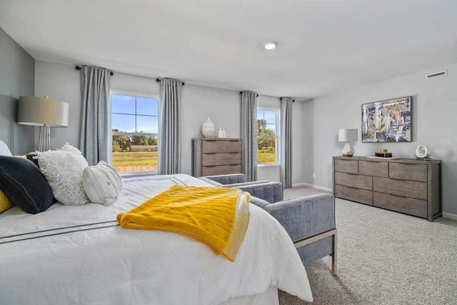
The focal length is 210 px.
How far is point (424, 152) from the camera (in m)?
3.342
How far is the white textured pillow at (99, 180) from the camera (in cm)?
144.0
